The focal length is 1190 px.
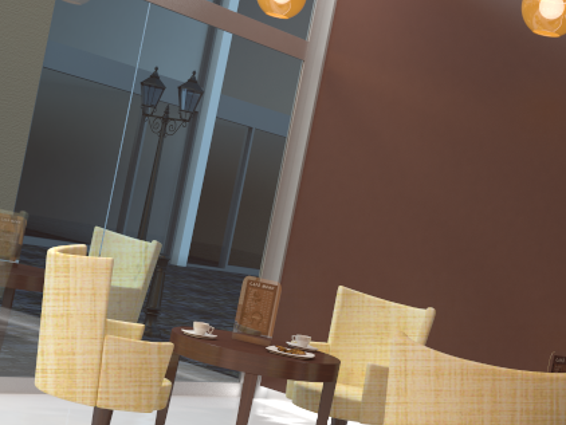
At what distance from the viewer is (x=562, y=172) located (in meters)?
7.35

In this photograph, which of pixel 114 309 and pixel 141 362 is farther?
pixel 114 309

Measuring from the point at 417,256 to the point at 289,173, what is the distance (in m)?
1.29

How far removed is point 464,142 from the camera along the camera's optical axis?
25.9ft

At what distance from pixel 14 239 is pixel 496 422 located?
3.86 metres

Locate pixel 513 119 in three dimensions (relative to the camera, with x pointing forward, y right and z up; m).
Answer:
(7.66, 1.49, 0.60)

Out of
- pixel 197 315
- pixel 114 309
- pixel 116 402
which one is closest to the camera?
pixel 116 402

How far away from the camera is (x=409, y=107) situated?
822cm

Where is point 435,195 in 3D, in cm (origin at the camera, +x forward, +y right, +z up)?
(799, 103, 12)

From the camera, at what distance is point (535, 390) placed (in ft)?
13.0

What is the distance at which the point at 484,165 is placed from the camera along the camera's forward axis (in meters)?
7.76

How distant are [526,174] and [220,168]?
6.91 feet

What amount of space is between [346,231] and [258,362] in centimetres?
291

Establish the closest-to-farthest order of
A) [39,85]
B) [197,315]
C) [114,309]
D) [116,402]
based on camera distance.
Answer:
[116,402]
[39,85]
[114,309]
[197,315]

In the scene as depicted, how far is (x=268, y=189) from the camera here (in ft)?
28.4

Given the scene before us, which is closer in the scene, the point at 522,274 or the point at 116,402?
the point at 116,402

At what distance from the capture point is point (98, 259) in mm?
5287

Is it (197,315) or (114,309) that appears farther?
(197,315)

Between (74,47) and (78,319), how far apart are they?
2.35 m

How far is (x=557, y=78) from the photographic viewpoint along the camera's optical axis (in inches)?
294

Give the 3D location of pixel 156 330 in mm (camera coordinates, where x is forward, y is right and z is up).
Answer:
(8003, -841, -790)

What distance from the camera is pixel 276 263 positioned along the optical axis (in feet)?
28.8

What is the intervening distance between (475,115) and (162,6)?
7.05 feet
